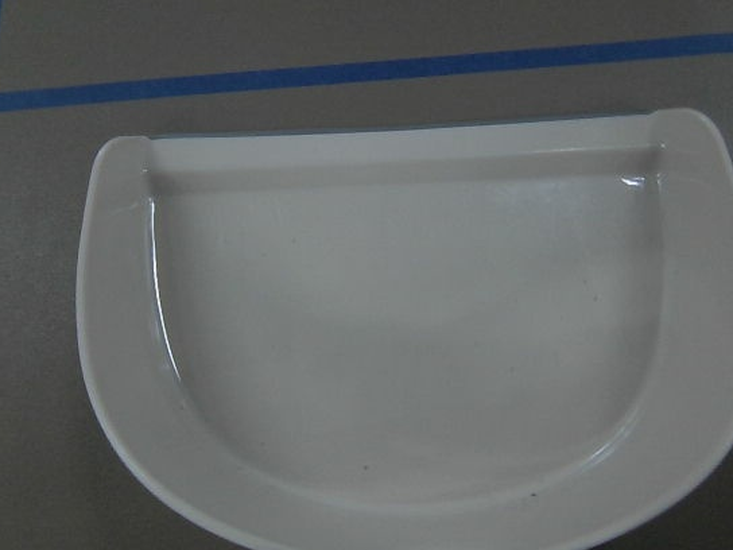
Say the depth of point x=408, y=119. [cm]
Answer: Roughly 26.9 centimetres
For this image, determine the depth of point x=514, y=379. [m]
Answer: Roughly 0.232 metres
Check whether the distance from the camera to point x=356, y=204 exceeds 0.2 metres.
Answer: Yes
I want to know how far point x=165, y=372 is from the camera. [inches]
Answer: Roughly 9.3 inches
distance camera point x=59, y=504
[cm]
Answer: Roughly 22.9 centimetres
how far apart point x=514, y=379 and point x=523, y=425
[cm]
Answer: Roughly 1.7 centimetres
